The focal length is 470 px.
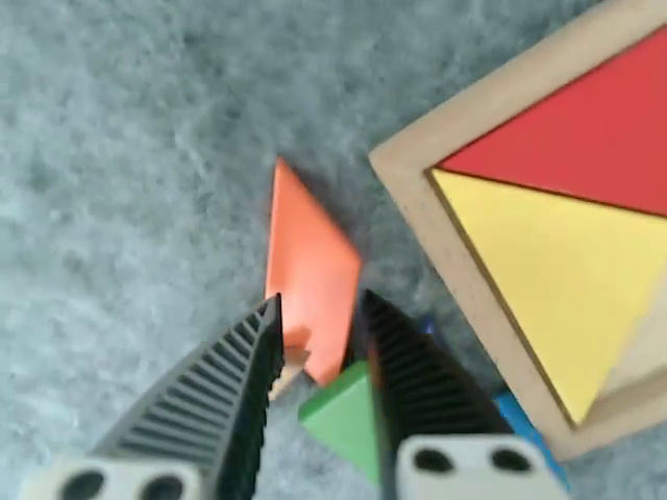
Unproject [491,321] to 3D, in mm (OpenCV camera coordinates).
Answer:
(46, 20, 135)

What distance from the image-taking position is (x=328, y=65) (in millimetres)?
116

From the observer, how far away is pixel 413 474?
0.232 ft

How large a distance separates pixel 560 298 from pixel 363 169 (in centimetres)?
6.6

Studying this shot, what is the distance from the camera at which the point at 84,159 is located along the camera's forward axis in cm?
12.4

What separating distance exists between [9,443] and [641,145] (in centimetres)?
21.5

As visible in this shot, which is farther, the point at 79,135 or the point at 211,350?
the point at 79,135

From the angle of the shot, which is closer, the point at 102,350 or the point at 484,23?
the point at 484,23

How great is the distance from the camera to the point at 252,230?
0.434ft

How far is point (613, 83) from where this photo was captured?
0.110 m

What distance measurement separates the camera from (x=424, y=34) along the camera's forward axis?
11.3 centimetres

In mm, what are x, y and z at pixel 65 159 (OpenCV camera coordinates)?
(-70, -24, 124)

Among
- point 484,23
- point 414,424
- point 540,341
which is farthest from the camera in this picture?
point 540,341

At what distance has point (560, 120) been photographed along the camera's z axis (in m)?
0.113

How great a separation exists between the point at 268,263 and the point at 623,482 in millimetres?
156

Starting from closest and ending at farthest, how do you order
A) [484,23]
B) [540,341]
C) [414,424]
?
1. [414,424]
2. [484,23]
3. [540,341]

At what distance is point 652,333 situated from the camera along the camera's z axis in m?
0.145

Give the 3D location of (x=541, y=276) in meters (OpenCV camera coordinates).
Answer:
(0.057, 0.007, 0.129)

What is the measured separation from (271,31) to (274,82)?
0.011m

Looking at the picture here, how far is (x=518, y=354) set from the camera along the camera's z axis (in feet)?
0.458

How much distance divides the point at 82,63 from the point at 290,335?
89mm

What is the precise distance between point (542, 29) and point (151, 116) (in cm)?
9.8

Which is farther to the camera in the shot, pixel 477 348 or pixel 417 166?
pixel 477 348
